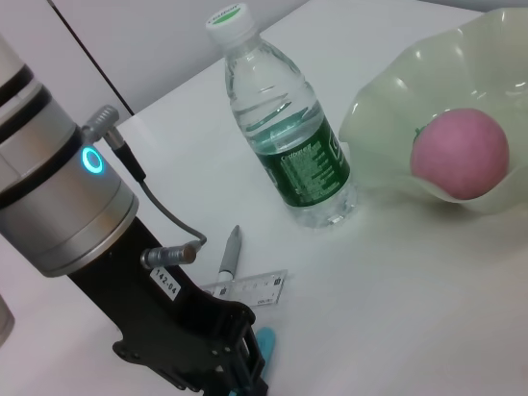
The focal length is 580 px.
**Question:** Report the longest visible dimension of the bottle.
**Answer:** 179mm

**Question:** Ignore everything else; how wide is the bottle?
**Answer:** 59mm

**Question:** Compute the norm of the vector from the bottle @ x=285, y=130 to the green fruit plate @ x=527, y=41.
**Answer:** 212mm

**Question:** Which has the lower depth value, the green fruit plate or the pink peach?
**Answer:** the pink peach

